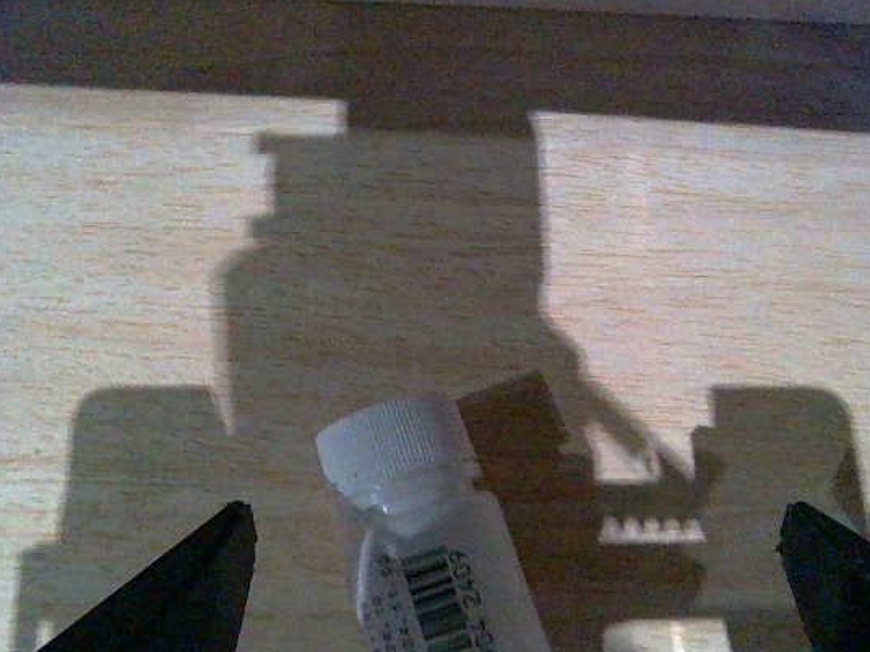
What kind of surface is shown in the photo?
It is a light-coloured surface with a wood grain.
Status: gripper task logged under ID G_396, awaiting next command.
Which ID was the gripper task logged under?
The gripper task was logged under ID G_396.
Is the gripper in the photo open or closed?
It is open
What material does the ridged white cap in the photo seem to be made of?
White plastic
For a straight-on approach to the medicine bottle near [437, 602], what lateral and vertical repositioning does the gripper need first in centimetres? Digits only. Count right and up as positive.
(-1.1, -0.7)
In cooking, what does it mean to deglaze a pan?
It means adding liquid to a hot pan to loosen and dissolve the browned bits stuck to the bottom.
